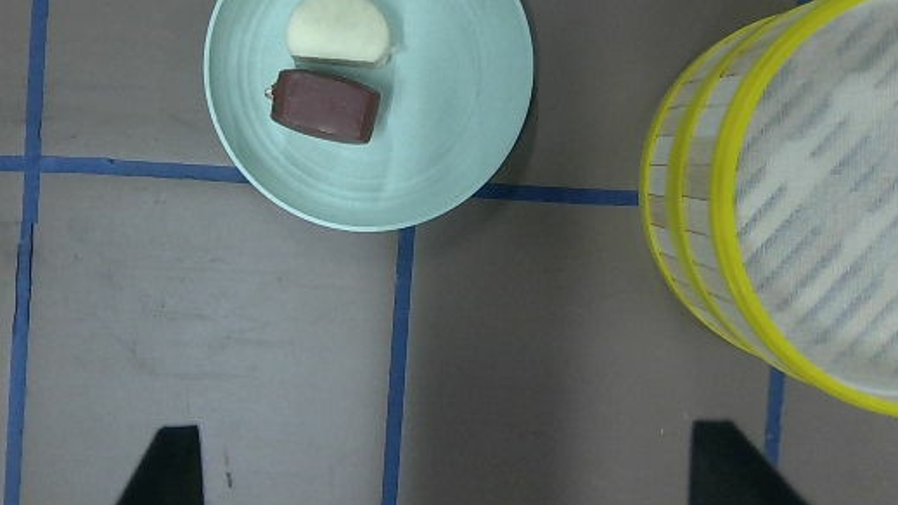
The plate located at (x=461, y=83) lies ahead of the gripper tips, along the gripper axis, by 14.1 inches.
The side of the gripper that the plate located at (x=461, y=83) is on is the right.
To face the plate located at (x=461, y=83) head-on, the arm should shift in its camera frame up.
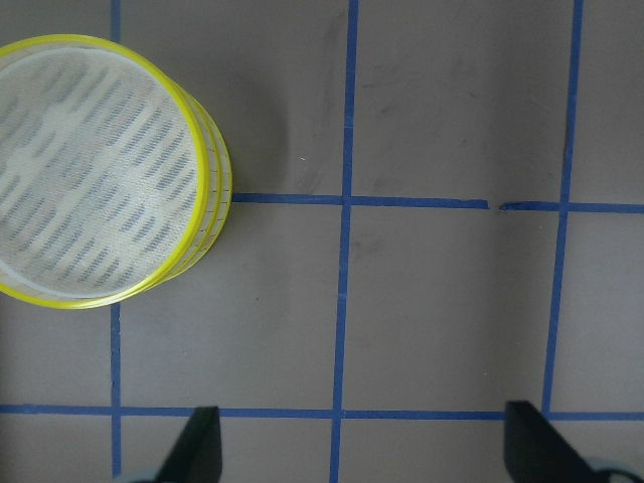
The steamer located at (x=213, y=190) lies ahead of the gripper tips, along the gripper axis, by 9.9 inches.
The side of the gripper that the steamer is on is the left.
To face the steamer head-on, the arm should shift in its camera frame up.
